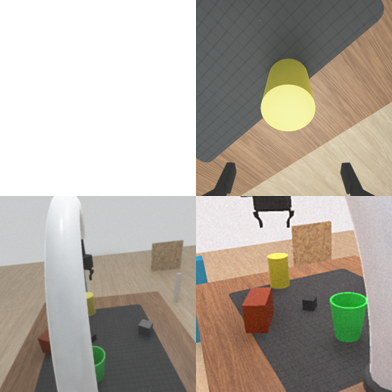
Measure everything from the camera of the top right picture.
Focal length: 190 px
[request] would 4 inches of forward travel leave the gripper short of the cylinder
[reply] no
[request] From the wrist cam's point of view, where is the cylinder relative to the gripper's aim, horizontally and vertically?
[reply] 0.0 inches to the right; 0.6 inches up
